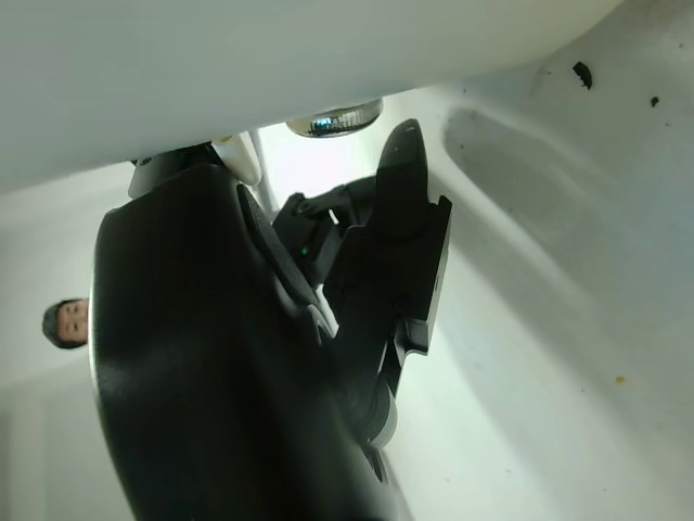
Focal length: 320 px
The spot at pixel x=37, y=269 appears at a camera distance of 7.7 ft.
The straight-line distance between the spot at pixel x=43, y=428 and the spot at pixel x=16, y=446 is 1.2 ft.
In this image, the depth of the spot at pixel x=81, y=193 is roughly 8.7 ft.
